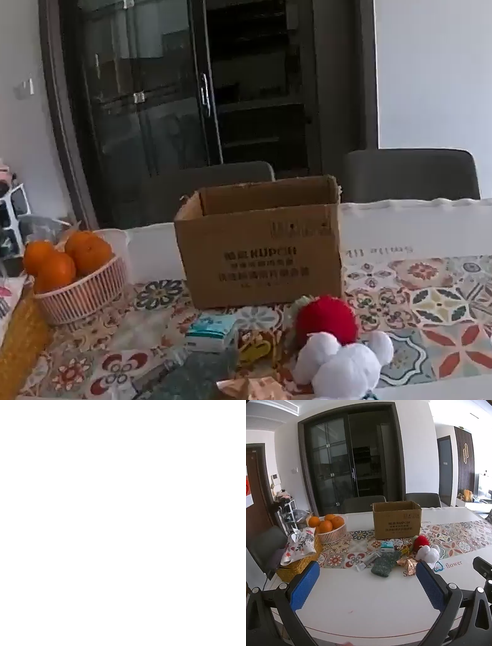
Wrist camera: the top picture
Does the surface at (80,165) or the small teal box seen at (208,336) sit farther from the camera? the surface at (80,165)
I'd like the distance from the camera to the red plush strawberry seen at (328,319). about 42.4 cm
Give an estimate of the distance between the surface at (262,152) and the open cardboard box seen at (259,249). about 285.6 cm
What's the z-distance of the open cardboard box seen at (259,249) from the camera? about 53.6 cm
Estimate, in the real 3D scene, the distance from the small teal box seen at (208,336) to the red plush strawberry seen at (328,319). about 15.5 cm
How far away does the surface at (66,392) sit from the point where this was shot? about 46.6 cm
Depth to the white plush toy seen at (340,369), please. about 35.1 cm
